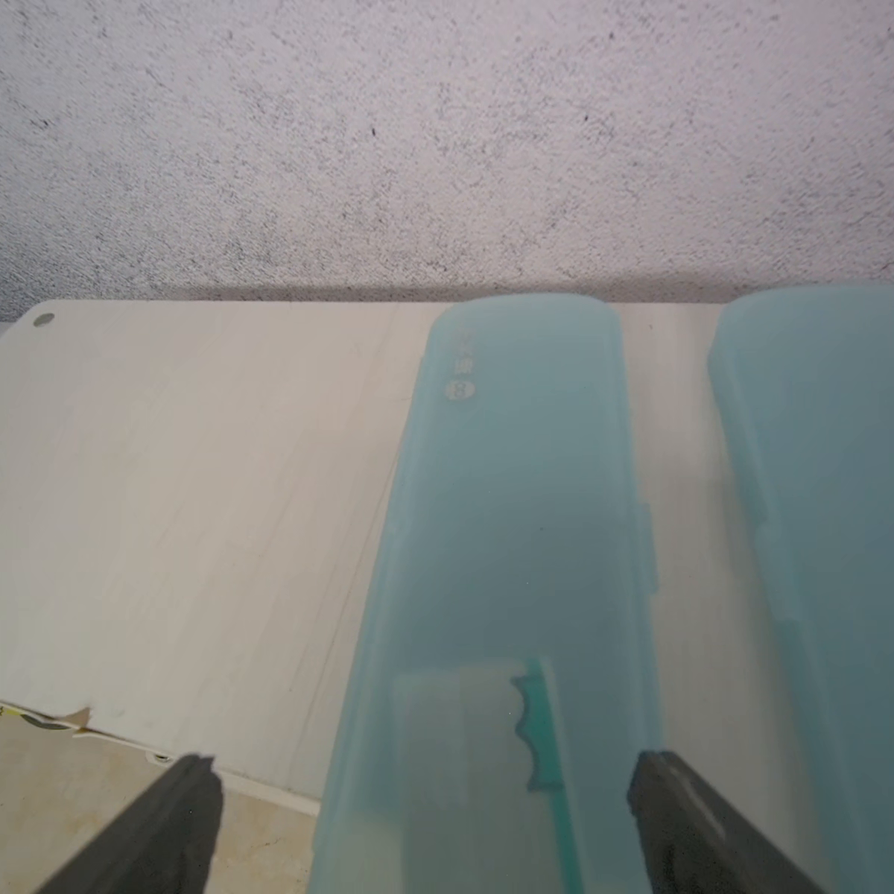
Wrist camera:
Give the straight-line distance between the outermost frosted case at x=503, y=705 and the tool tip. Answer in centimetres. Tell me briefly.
3.3cm away.
